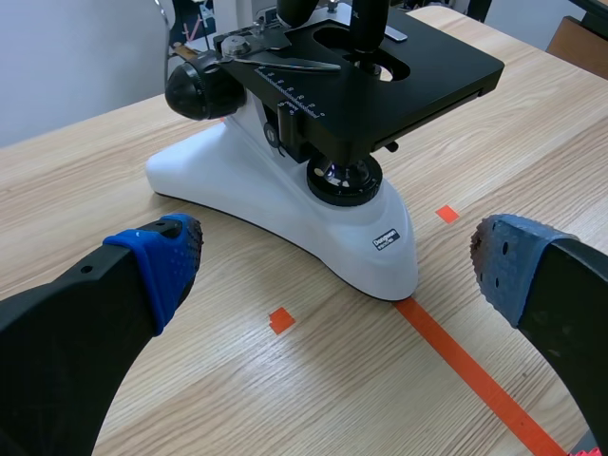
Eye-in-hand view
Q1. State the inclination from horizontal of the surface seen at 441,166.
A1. 0 deg

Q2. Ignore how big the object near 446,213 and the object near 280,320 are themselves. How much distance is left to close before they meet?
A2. 19.5 cm

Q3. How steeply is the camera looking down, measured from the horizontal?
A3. 51 deg

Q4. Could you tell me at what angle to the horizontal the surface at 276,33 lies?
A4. 0 deg

